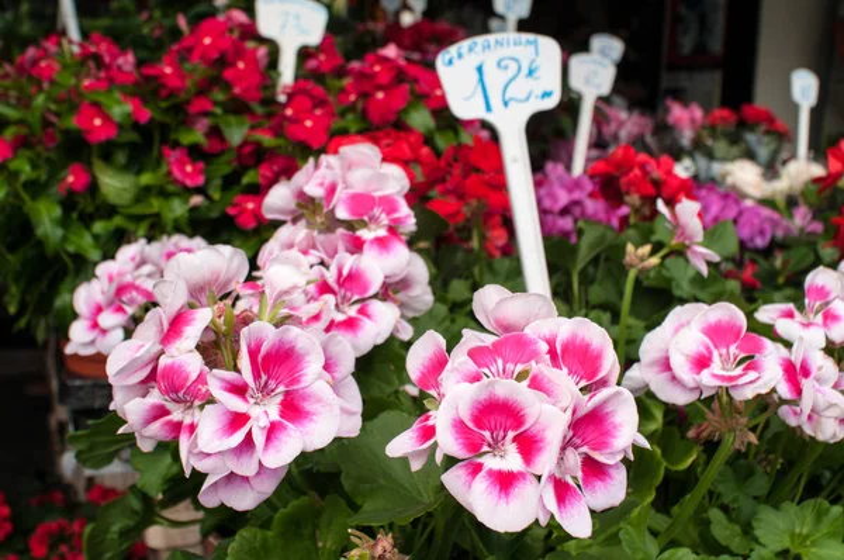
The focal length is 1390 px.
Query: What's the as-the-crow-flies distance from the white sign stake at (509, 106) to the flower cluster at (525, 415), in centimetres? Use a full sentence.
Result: The real-world distance between the white sign stake at (509, 106) and the flower cluster at (525, 415) is approximately 35.3 cm.
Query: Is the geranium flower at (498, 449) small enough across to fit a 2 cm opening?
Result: Nope.
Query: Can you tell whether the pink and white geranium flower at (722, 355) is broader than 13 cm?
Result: Nope.
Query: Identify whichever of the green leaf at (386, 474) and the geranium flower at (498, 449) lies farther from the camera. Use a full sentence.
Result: Of the two, the green leaf at (386, 474) and the geranium flower at (498, 449), the farther is the green leaf.
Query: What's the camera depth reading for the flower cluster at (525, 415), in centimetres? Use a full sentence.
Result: From where the picture was taken, the flower cluster at (525, 415) is about 56.2 cm away.
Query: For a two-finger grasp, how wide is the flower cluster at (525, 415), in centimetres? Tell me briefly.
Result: Width-wise, the flower cluster at (525, 415) comes in at 9.8 cm.
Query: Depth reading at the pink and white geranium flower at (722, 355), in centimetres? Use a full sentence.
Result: The pink and white geranium flower at (722, 355) lies at roughly 66.9 cm from the camera.
